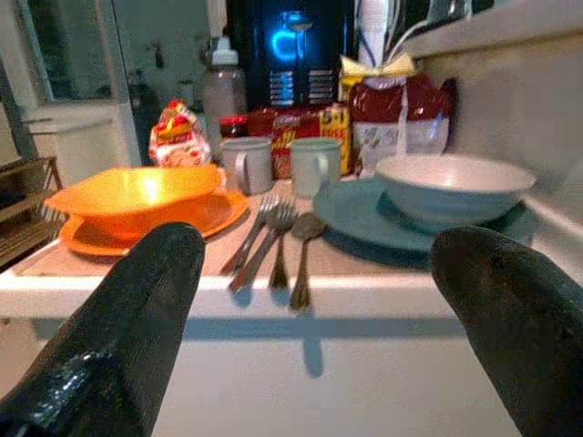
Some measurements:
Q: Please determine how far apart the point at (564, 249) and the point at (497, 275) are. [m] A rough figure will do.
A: 0.32 m
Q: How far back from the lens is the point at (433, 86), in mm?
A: 580 mm
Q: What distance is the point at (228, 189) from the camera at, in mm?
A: 573 mm
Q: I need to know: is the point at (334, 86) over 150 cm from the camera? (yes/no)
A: no
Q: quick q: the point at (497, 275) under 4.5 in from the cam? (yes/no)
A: yes
